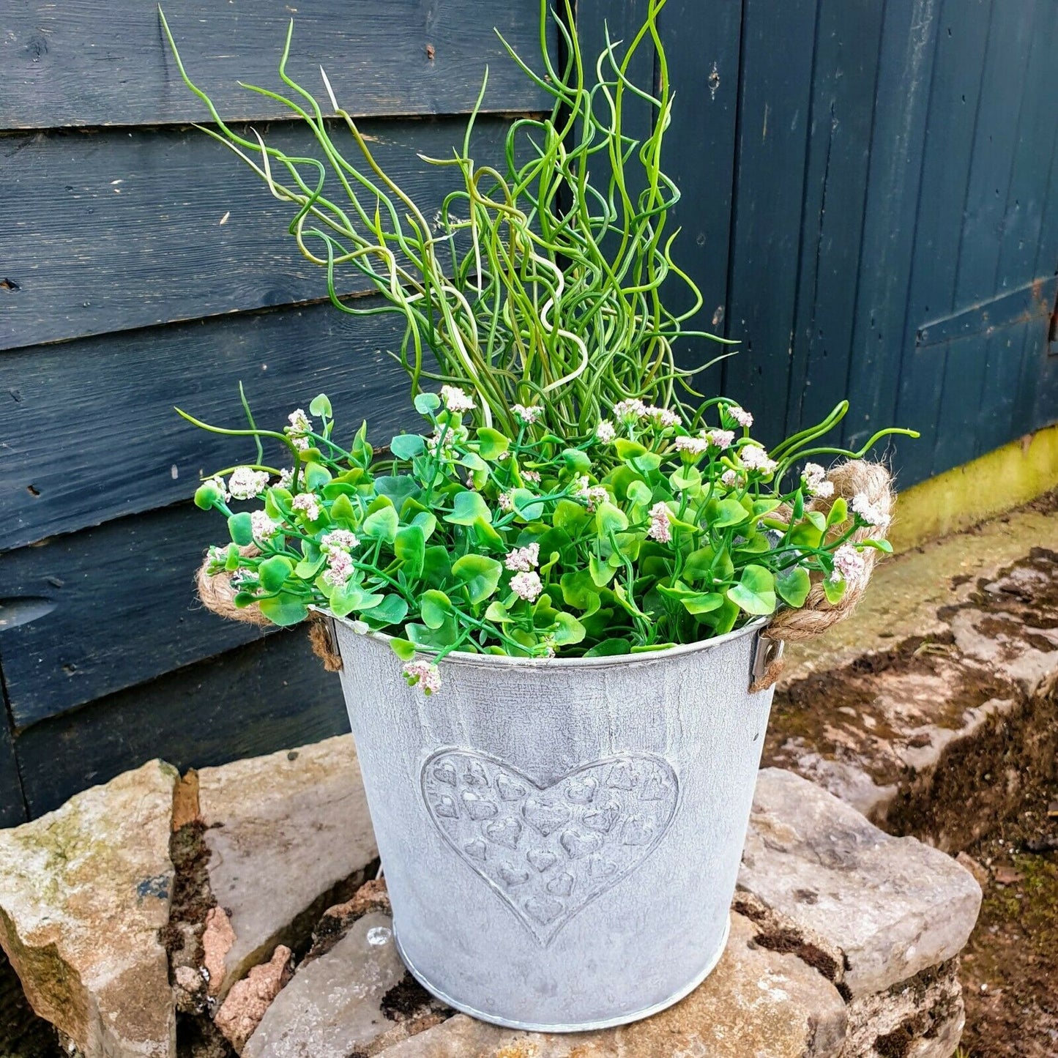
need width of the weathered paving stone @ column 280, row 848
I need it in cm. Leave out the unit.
11
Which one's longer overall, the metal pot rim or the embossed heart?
metal pot rim
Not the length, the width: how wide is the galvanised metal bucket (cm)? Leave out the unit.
19
